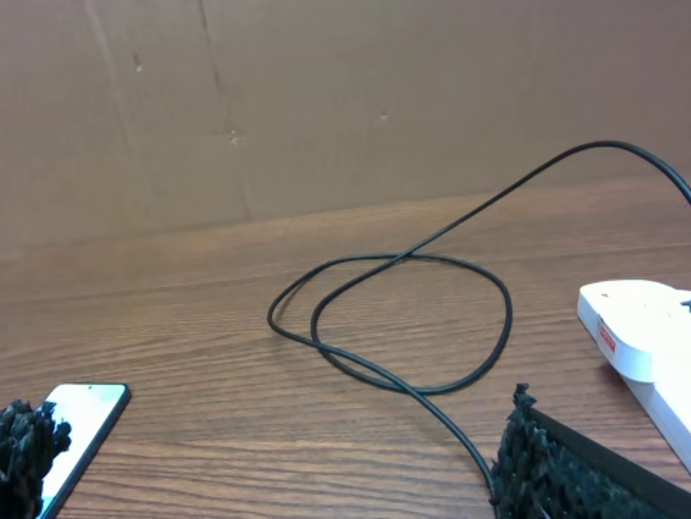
the white adapter at (673, 351) lateral displacement from the jaws:
21.6 cm right
the phone at (89, 405) left/right of gripper:
Left
the white adapter at (673, 351) offset from the gripper tips along pointing direction:
14.1 cm
approach-axis distance from the fingertips to the phone at (89, 405):
21.6 cm
